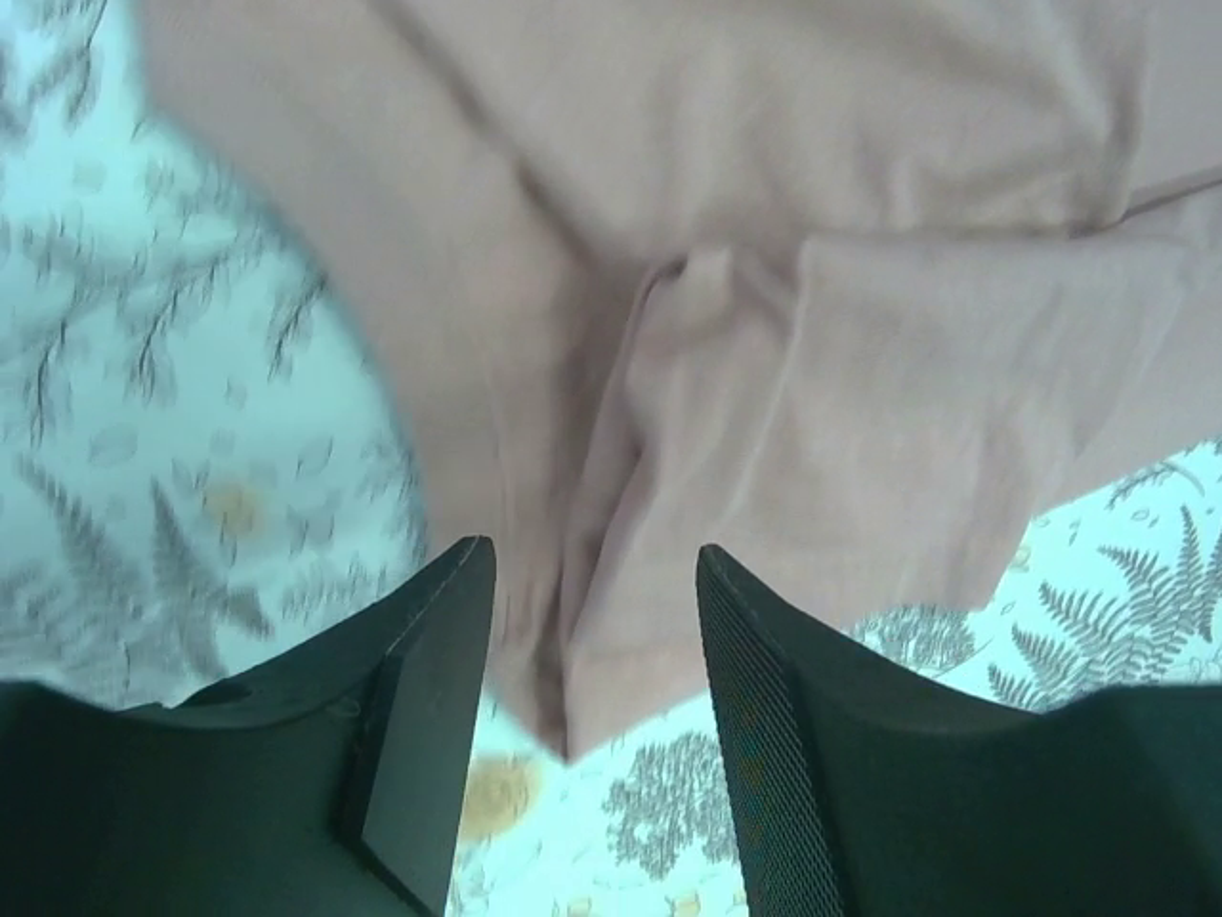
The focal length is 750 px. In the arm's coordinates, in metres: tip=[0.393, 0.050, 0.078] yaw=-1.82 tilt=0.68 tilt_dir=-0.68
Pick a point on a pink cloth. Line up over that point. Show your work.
Pink cloth: pixel (766, 277)
Where the gripper would land: (518, 471)
Error right in the image ≈ 0.056 m
Error up in the image ≈ 0.052 m
Image right, in the arm's axes = (cos(yaw), sin(yaw)) = (cos(-1.82), sin(-1.82)) = (-0.247, -0.969)
Image up, in the arm's axes = (-sin(yaw), cos(yaw)) = (0.969, -0.247)
Move = error right × image right + error up × image up = 0.056 × (-0.247, -0.969) + 0.052 × (0.969, -0.247) = (0.037, -0.067) m
Target = tip + move = (0.393, 0.050) + (0.037, -0.067) = (0.430, -0.017) m
Distance to move = √(0.037² + (-0.067)²) = 0.077 m
Lined up already (within 0.02 m)? 0.077 ≥ 0.02, so no
